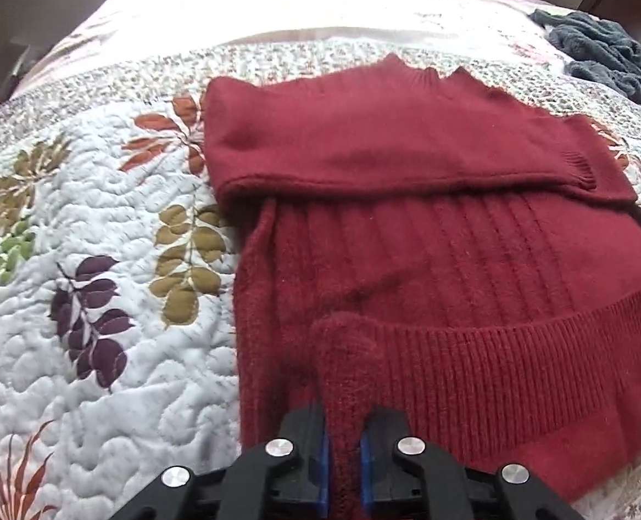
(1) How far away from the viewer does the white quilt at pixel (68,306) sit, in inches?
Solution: Around 6 in.
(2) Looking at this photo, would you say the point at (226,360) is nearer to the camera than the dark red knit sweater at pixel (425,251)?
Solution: yep
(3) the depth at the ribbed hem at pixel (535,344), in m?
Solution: The camera is 0.17 m from the ribbed hem at pixel (535,344).
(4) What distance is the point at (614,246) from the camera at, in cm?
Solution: It's roughly 24 cm from the lens.
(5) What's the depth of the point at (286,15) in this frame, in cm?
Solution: The depth is 52 cm.
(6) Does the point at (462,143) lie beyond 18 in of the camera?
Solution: nope
